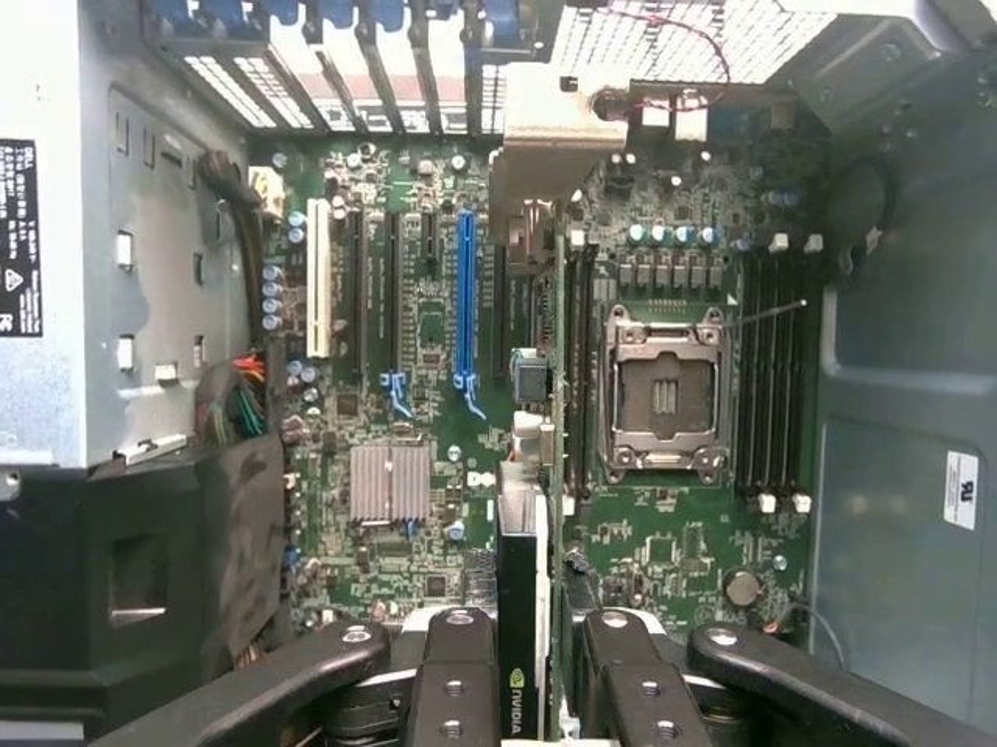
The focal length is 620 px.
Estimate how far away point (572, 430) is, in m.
0.35
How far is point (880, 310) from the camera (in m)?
0.31
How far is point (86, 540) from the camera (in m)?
0.20
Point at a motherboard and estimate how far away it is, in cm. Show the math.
Pixel: (421, 338)
Edge pixels: (287, 384), (813, 369)
Apparent span = √((813 − 287)² + (384 − 369)²) = 526 px
Physical span ≈ 30.3 cm
Distance = focal length × physical span / apparent span = 620 × 30.3 / 526 = 35.7 cm
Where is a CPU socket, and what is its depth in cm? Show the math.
Pixel: (662, 372)
Edge pixels: (663, 468), (665, 323)
Apparent span = √((665 − 663)² + (468 − 323)²) = 145 px
Physical span ≈ 8.3 cm
Distance = focal length × physical span / apparent span = 620 × 8.3 / 145 = 35.5 cm
